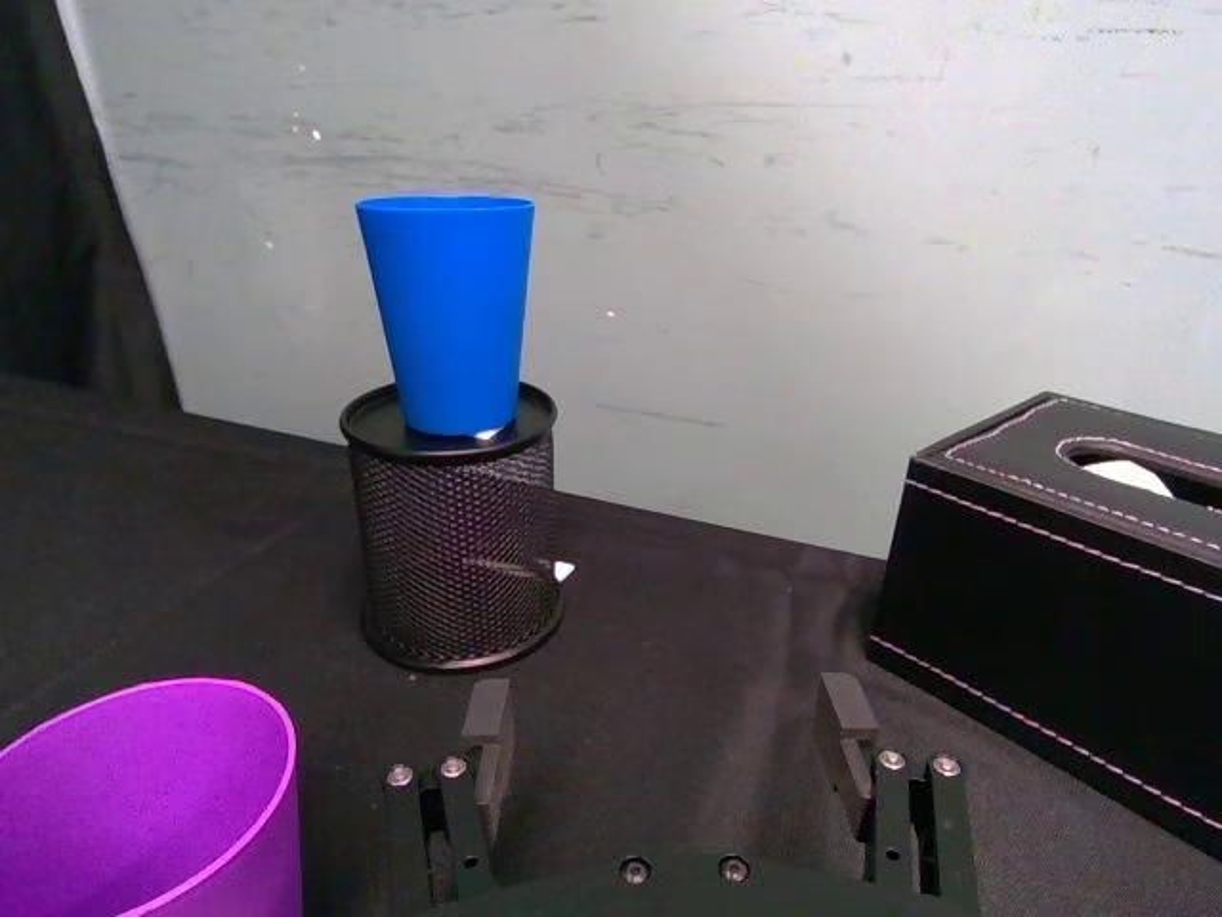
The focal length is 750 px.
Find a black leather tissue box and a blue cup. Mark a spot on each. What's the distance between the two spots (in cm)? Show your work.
Black leather tissue box: at (1051, 602), depth ~ 25.4 cm
Blue cup: at (447, 256), depth ~ 24.9 cm
Difference in the image plane ~ 23.5 cm
Depth difference = 25.4 - 24.9 = 0.5 cm
Total distance = sqrt(difference in the image plane**2 + depth difference**2) = sqrt(23.5**2 + 0.5**2) = 23.5 cm
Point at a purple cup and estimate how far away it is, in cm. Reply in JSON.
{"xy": [149, 801], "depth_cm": 17.7}
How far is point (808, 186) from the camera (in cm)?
58.5
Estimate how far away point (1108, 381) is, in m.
0.554
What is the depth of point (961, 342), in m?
0.585
